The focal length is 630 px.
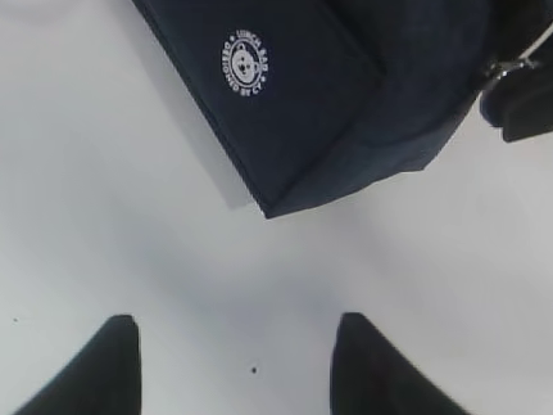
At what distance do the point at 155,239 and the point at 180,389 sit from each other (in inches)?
3.38

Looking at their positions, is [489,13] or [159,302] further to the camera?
[159,302]

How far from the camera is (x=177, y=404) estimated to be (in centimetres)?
33.7

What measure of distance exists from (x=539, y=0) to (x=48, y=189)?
27.1 centimetres

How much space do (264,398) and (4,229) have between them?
0.574ft

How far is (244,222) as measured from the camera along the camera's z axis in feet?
1.250

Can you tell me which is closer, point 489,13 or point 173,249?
point 489,13

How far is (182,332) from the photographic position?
351 mm

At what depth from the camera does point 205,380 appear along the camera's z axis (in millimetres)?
344

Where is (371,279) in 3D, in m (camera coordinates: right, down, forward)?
(0.056, 0.043, 0.383)

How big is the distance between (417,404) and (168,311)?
0.278 m

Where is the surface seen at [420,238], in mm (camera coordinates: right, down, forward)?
(88, 19, 399)

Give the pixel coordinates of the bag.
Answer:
(329,59)

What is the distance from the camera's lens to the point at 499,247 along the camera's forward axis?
16.02 inches

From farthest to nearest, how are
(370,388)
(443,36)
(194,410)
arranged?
(194,410) → (443,36) → (370,388)

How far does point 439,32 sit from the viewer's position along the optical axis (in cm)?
24.7

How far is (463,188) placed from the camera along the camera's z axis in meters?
0.418

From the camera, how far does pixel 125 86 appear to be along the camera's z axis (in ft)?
1.311
